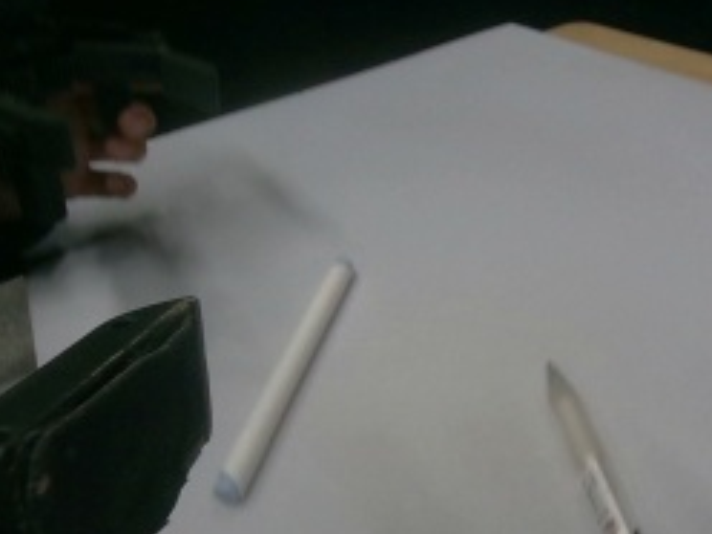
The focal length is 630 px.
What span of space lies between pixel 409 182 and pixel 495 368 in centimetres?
18.6

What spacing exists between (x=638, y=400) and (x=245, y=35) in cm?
81.7

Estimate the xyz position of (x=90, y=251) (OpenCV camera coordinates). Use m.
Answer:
(-0.170, -0.010, 0.436)

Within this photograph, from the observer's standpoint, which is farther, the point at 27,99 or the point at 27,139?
the point at 27,99

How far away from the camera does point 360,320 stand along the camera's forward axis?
322mm

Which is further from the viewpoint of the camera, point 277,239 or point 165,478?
point 277,239

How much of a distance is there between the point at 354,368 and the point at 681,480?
5.85 inches

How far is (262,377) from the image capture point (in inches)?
11.97

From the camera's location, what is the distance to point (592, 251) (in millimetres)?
328

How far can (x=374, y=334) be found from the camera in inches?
12.22

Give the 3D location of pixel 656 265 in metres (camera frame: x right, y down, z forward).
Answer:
(0.156, -0.001, 0.307)

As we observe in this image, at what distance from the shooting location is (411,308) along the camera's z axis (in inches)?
12.61

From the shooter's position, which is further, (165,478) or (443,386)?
(443,386)

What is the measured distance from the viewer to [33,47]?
13.69 inches

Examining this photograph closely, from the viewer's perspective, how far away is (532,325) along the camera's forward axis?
29.1cm

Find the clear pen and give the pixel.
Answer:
(610, 495)

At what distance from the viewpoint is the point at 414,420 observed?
26.2 centimetres

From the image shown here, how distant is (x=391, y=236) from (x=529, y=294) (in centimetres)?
10.0
